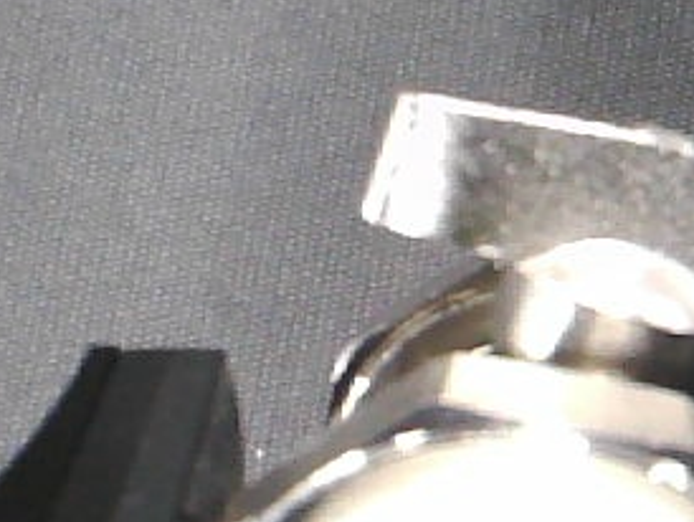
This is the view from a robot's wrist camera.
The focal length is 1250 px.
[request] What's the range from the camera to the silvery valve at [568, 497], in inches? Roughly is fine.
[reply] Around 3 in.
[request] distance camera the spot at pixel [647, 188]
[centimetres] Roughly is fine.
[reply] Around 10 cm.
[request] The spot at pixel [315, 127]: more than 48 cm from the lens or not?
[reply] No.
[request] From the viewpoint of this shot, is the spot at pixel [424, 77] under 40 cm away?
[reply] Yes.
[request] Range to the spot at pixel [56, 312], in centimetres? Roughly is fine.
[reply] Around 30 cm.
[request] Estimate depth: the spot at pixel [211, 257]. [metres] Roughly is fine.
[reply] Around 0.30 m.
